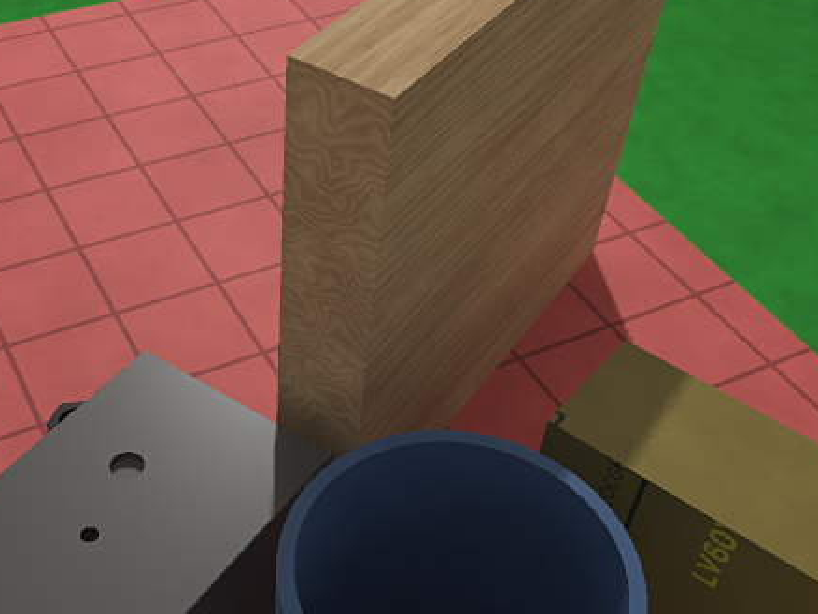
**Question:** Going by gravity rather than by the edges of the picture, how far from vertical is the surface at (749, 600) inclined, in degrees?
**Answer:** ~0°

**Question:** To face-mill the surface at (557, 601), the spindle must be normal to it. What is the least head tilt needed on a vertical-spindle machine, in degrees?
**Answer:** ~90°

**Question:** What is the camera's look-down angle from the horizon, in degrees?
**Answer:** ~42°

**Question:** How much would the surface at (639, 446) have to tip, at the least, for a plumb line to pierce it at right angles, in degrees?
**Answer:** ~0°

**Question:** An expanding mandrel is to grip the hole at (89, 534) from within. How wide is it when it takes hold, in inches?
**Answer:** ~0.2 inches

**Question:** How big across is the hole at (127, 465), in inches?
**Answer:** ~0.4 inches

